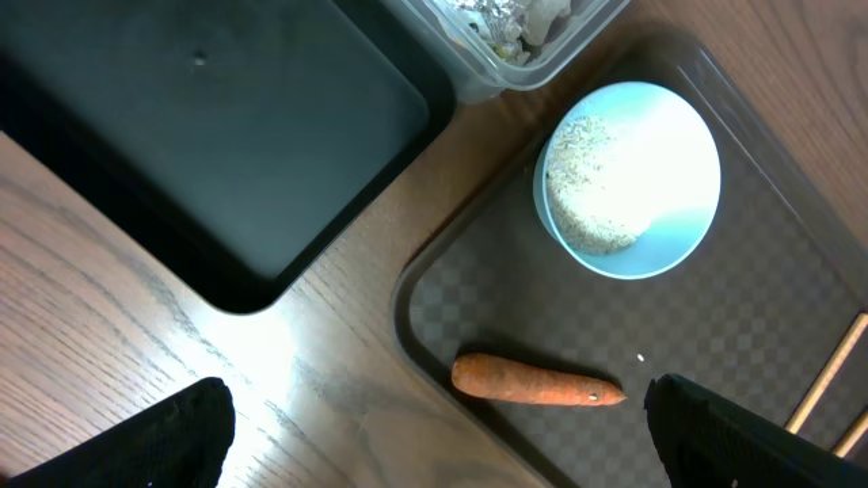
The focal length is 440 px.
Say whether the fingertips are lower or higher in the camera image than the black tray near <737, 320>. Lower
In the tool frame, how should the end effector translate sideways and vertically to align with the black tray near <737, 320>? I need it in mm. 234 to the right, 131 down
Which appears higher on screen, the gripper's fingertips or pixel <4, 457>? The gripper's fingertips
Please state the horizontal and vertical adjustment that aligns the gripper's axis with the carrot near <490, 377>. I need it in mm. 34 to the right, 127 down
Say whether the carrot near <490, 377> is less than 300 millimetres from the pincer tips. Yes
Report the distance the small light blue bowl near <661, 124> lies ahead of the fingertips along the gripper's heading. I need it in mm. 221
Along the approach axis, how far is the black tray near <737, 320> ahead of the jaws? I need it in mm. 210
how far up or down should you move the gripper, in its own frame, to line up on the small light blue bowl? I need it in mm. 17 up
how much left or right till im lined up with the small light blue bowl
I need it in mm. 146 to the right
